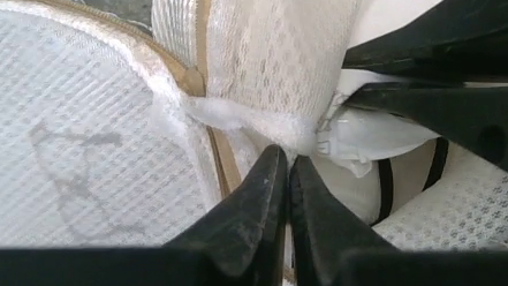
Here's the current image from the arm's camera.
[INFO] TCP to the laundry bag @ (71, 129) along tool axis: 1.1 inches
[INFO] L/R of the tan zip @ (227, 172) w.r.t. gripper: Left
[INFO] lateral move to align with the laundry bag @ (71, 129): Left 3.3 inches
